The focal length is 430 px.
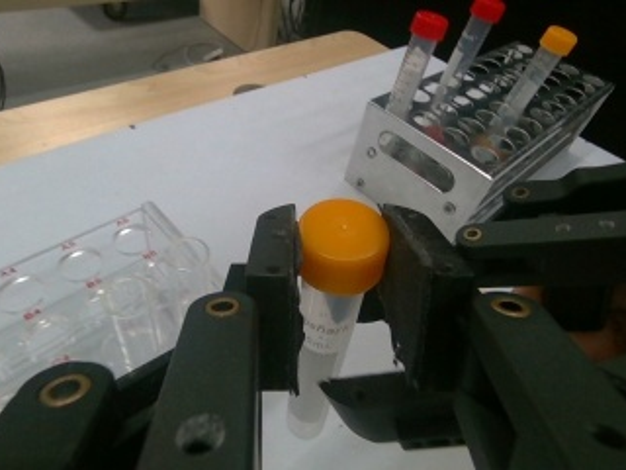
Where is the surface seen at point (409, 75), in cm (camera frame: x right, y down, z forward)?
(6.4, -10.7, 28.6)

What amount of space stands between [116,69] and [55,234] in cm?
173.4

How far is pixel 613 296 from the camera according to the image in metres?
0.135

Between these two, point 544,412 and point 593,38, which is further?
point 593,38

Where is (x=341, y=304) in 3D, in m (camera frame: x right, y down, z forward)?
(0.007, 0.017, 0.103)

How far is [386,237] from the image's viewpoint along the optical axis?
0.319ft

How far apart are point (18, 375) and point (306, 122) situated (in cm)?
32.0

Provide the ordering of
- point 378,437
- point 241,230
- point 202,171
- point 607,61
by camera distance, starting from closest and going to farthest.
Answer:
point 378,437 < point 241,230 < point 202,171 < point 607,61

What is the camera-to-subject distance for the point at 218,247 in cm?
28.2

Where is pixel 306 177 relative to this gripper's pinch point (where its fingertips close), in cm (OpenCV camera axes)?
(-1.1, -4.9, 23.6)

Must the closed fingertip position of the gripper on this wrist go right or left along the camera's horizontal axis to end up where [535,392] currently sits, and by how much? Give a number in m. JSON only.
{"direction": "right", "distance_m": 0.021}

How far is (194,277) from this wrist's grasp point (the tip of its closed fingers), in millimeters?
88

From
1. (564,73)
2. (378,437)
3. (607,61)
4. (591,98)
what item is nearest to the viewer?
(378,437)

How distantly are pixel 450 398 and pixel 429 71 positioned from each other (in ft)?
1.645

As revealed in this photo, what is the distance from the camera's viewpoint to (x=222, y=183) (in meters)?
0.325

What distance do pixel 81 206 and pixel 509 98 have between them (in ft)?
1.070

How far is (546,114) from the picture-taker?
334mm

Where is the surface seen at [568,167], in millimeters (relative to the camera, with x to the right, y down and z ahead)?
(253, -67, 430)

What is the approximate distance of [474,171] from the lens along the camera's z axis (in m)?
0.270

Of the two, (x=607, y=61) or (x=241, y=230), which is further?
(x=607, y=61)

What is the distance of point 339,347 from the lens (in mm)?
120

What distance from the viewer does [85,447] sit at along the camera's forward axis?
48 millimetres

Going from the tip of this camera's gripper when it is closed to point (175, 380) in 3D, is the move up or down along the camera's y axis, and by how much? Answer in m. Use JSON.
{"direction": "down", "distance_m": 0.017}

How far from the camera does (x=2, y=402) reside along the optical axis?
5.20 inches

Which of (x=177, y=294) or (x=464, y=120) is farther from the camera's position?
(x=464, y=120)

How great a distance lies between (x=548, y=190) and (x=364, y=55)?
0.497 metres

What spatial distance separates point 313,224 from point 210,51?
2111 mm
